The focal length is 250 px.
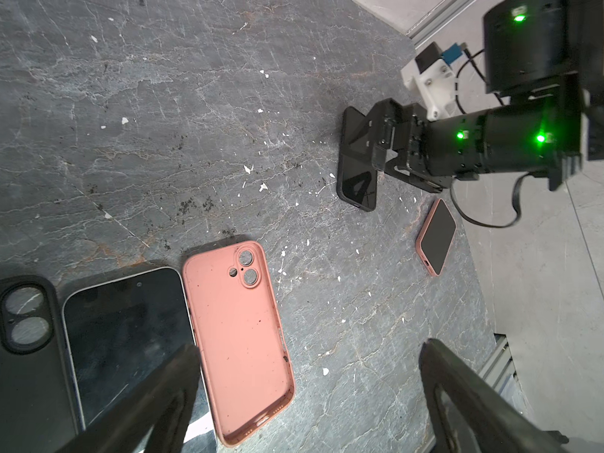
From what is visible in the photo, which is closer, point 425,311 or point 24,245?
point 24,245

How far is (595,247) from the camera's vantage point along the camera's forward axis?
0.46 meters

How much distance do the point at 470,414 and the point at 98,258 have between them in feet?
0.76

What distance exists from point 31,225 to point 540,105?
1.235ft

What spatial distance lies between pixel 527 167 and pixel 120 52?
0.37 meters

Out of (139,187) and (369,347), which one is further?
(369,347)

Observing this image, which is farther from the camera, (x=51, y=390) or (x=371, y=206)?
(x=371, y=206)

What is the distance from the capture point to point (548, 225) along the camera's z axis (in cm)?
50.4

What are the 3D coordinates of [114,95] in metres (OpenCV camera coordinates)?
(-0.158, -0.104, 0.217)

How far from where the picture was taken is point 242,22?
311mm

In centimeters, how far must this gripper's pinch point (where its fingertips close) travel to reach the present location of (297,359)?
19.0

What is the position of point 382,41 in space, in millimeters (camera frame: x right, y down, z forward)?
(173, -369, 520)

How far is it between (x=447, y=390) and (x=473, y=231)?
65.9 cm

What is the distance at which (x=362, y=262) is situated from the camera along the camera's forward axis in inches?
13.88

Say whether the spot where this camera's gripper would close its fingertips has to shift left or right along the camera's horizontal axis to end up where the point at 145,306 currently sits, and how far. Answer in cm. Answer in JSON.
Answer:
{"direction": "left", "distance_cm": 12.1}

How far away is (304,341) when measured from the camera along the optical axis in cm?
27.7

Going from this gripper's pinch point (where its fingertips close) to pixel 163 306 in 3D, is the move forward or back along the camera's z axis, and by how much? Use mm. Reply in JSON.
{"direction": "forward", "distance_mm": 107}

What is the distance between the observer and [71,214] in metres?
0.19

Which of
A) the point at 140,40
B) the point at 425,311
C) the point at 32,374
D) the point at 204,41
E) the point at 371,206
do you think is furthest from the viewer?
the point at 425,311

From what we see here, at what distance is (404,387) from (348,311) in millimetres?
140

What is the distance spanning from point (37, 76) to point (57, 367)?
0.19m

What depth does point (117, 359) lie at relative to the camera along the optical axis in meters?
0.19

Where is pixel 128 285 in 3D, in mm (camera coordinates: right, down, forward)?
(-129, 41, 195)

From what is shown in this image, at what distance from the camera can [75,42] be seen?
208mm

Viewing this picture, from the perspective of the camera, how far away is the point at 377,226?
1.272 ft

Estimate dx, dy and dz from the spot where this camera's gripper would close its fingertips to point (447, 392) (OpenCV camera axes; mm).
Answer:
(42, 2, -17)

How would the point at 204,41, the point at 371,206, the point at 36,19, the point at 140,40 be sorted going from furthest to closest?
the point at 371,206 → the point at 204,41 → the point at 140,40 → the point at 36,19
